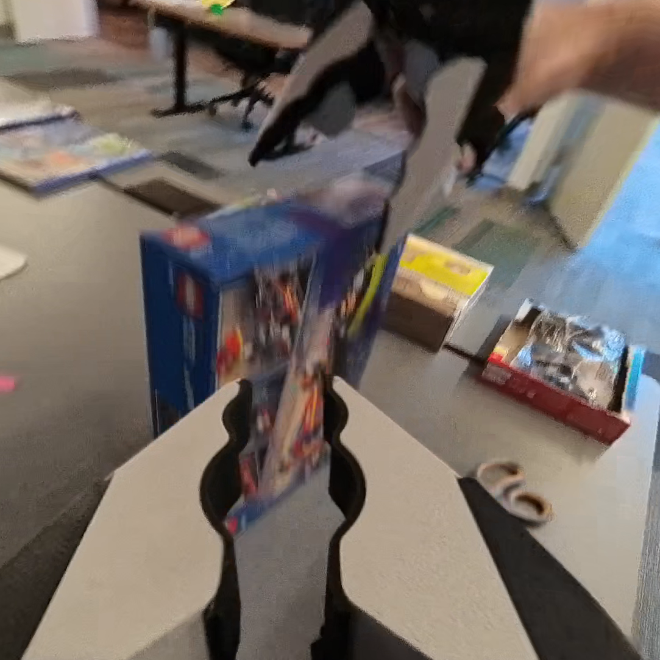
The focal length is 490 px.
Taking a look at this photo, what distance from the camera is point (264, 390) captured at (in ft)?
1.03

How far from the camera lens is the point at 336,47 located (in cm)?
31.9

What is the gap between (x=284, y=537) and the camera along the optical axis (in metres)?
0.41

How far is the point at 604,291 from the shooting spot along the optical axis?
9.890 feet

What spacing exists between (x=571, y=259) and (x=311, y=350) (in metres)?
3.33

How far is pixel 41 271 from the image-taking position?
2.210 feet

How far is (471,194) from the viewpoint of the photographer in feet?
12.90

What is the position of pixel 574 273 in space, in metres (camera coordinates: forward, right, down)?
(3.121, 1.400, -0.265)

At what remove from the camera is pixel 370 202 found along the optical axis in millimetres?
362

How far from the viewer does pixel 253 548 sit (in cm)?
39.5

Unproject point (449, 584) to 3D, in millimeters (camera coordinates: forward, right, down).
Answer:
(69, 18, 39)

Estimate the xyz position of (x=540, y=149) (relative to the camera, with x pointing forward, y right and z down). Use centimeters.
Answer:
(375.6, 138.2, -112.6)

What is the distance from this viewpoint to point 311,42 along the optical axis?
0.33 m

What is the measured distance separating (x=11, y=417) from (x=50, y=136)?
2.612ft

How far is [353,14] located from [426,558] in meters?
0.32

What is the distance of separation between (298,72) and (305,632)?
15.04 inches
